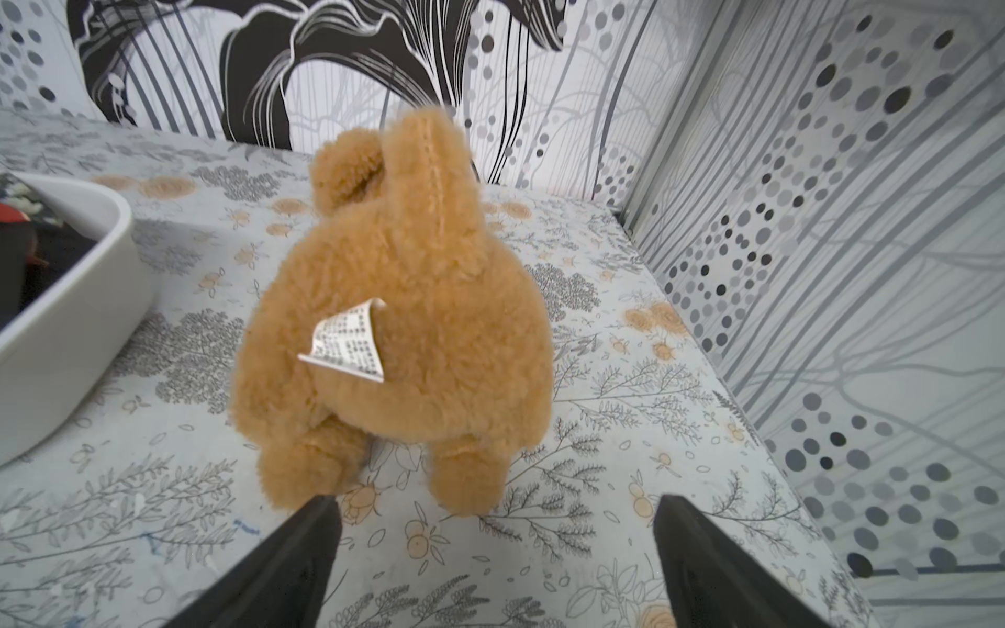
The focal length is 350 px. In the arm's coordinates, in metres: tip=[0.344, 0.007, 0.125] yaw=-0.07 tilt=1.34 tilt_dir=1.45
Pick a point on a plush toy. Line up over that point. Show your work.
Plush toy: pixel (402, 326)
Where the gripper would land: (451, 619)
Error right in the image ≈ -0.036 m
Error up in the image ≈ 0.047 m
Image right, in the arm's axes = (cos(yaw), sin(yaw)) = (cos(-0.07), sin(-0.07)) = (0.998, -0.070)
Image up, in the arm's axes = (-sin(yaw), cos(yaw)) = (0.070, 0.998)
Move = error right * image right + error up * image up = -0.036 * (0.998, -0.070) + 0.047 * (0.070, 0.998) = (-0.033, 0.049) m
Goal = tip + move = (0.344, 0.007) + (-0.033, 0.049) = (0.311, 0.056) m
Length of the move = sqrt((-0.033)^2 + 0.049^2) = 0.059 m
Lined up before the move (within 0.02 m)? 0.059 >= 0.02, so no
